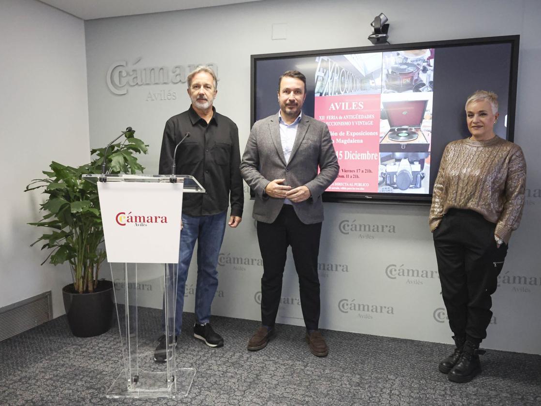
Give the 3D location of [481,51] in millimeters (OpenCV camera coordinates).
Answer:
(1306, -935, 2665)

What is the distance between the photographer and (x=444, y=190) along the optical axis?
8.18ft

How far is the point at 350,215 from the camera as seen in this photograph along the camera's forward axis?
307cm

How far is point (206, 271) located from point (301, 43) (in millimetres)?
1747

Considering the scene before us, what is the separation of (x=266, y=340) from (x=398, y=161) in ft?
4.91

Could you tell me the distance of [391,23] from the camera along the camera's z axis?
289 cm

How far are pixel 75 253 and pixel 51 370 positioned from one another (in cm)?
83

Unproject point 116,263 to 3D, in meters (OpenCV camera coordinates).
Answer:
(-0.74, 0.29, 2.04)

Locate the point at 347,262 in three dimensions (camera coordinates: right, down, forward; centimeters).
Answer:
(56, 43, 311)

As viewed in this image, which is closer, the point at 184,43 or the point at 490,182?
the point at 490,182

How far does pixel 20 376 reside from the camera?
2.43 meters

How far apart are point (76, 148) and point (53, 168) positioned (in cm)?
73

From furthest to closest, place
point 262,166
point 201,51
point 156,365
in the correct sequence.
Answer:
point 201,51
point 262,166
point 156,365

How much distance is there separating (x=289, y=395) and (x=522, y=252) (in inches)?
68.7

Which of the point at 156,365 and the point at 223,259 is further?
the point at 223,259

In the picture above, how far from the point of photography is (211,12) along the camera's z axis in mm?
3231

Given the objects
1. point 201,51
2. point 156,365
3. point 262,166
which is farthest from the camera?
point 201,51

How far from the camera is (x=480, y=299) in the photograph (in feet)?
7.87

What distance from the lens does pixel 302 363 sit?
2.63 metres

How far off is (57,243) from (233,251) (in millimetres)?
1372

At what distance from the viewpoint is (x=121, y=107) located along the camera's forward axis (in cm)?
352

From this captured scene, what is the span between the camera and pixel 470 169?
2.37 meters

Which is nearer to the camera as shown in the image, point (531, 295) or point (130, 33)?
point (531, 295)
